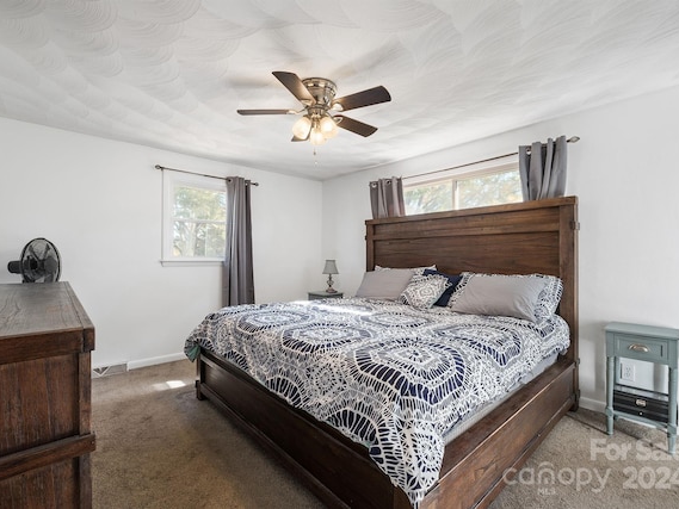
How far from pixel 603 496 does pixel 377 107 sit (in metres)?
2.77

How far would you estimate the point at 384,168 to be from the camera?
427cm

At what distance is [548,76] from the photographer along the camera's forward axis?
223cm

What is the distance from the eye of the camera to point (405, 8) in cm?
160

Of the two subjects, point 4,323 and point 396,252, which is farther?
point 396,252

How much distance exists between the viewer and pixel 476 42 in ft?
6.11

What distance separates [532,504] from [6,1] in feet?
11.4

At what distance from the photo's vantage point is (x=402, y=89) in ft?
7.75

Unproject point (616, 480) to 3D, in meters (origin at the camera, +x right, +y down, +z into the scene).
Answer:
(1.51, 1.24, 1.84)

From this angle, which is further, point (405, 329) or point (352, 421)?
point (405, 329)

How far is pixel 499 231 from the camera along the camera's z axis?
10.0 ft

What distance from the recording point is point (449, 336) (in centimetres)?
188

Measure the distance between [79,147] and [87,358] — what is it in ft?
11.0

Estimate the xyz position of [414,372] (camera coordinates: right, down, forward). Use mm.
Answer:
(308, 486, 1364)

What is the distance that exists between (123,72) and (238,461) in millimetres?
2540

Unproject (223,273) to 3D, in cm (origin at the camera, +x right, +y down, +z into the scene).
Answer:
(-145, 24, 408)

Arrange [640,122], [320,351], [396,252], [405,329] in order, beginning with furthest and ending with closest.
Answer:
1. [396,252]
2. [640,122]
3. [405,329]
4. [320,351]

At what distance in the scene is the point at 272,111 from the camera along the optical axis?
2131 millimetres

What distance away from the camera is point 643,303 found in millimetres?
2473

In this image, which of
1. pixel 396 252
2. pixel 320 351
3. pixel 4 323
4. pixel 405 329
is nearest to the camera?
pixel 4 323

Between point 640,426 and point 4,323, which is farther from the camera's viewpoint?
point 640,426

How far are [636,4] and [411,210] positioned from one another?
262 centimetres

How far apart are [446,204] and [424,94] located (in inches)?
59.9
